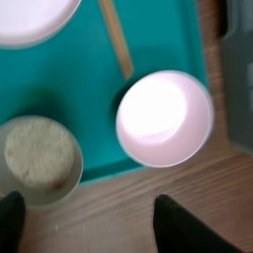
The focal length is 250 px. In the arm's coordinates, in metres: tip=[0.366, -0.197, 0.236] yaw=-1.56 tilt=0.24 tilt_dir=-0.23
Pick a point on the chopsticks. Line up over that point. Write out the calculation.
Chopsticks: pixel (111, 30)
Spot straight below the gripper: (79, 102)
Gap right in the image: about 0.041 m
Gap up in the image: about 0.094 m
Image right, in the arm's axes = (cos(yaw), sin(yaw)) = (cos(-1.56), sin(-1.56)) = (0.011, -1.000)
Image up, in the arm's axes = (-sin(yaw), cos(yaw)) = (1.000, 0.011)
Move = gap right * image right + gap up * image up = 0.041 * (0.011, -1.000) + 0.094 * (1.000, 0.011) = (0.094, -0.040) m
Goal = tip + move = (0.366, -0.197) + (0.094, -0.040) = (0.460, -0.237) m
Distance to move = sqrt(0.094^2 + (-0.040)^2) = 0.102 m
Lined up already (within 0.02 m)? 0.102 >= 0.02, so no
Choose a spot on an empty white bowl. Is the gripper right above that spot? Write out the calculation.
Empty white bowl: pixel (164, 118)
Spot straight below the gripper: (79, 102)
Gap right in the image: about 0.116 m
Gap up in the image: about -0.021 m
Image right, in the arm's axes = (cos(yaw), sin(yaw)) = (cos(-1.56), sin(-1.56)) = (0.011, -1.000)
Image up, in the arm's axes = (-sin(yaw), cos(yaw)) = (1.000, 0.011)
Move = gap right * image right + gap up * image up = 0.116 * (0.011, -1.000) + (-0.021) * (1.000, 0.011) = (-0.020, -0.116) m
Goal = tip + move = (0.366, -0.197) + (-0.020, -0.116) = (0.346, -0.313) m
Distance to move = sqrt((-0.020)^2 + (-0.116)^2) = 0.118 m
Lined up (within 0.02 m)? 0.118 >= 0.02, so no
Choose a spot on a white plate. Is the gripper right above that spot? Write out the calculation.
White plate: pixel (11, 8)
Spot straight below the gripper: (79, 102)
Gap right in the image: about -0.083 m
Gap up in the image: about 0.118 m
Image right, in the arm's axes = (cos(yaw), sin(yaw)) = (cos(-1.56), sin(-1.56)) = (0.011, -1.000)
Image up, in the arm's axes = (-sin(yaw), cos(yaw)) = (1.000, 0.011)
Move = gap right * image right + gap up * image up = -0.083 * (0.011, -1.000) + 0.118 * (1.000, 0.011) = (0.117, 0.084) m
Goal = tip + move = (0.366, -0.197) + (0.117, 0.084) = (0.483, -0.113) m
Distance to move = sqrt(0.117^2 + 0.084^2) = 0.144 m
Lined up (within 0.02 m)? 0.144 >= 0.02, so no
